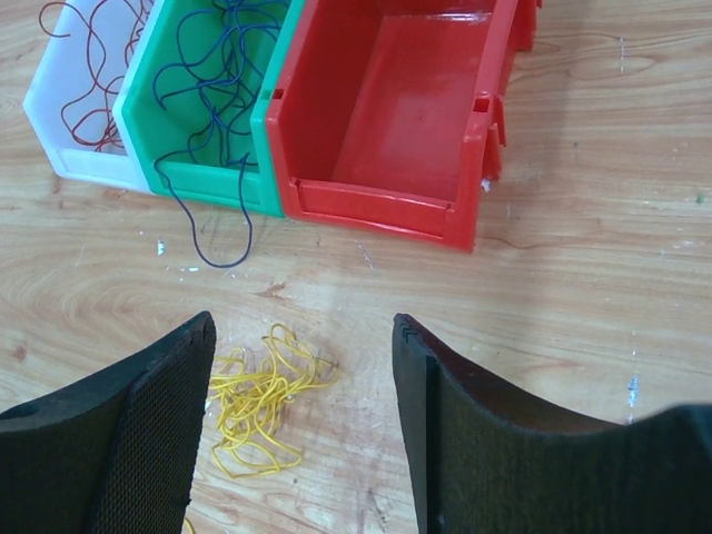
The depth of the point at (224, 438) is 314 millimeters.
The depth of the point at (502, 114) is 236 millimeters.
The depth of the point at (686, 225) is 252 millimeters.
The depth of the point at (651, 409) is 238 millimeters.
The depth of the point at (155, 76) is 323 millimeters.
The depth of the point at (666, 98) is 271 millimeters.
